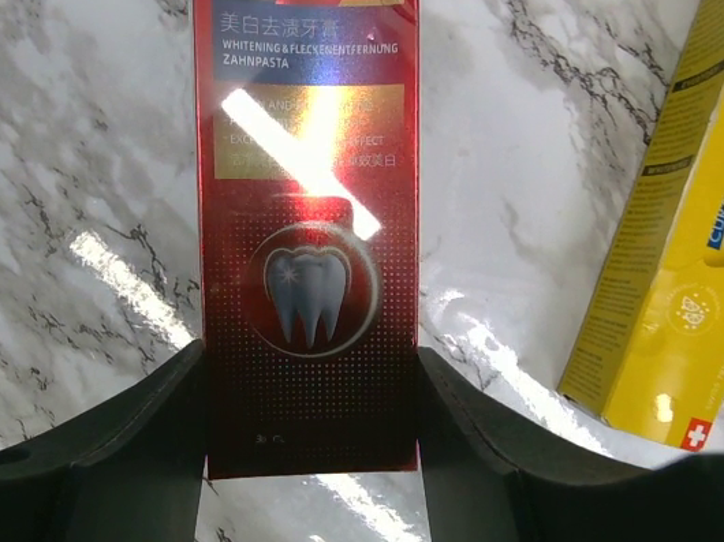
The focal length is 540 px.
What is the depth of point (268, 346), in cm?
13.0
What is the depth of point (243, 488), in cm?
19.0
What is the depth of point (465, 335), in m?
0.191
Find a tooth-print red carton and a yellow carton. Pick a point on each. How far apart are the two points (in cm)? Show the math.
Tooth-print red carton: pixel (306, 43), depth ≈ 12.4 cm
Yellow carton: pixel (680, 287), depth ≈ 15.9 cm
Offset in the image plane ≈ 12.4 cm
Depth offset = 15.9 - 12.4 = 3.5 cm
Distance = √(offset in the image plane² + depth offset²) = √(12.4² + 3.5²) = 12.9 cm
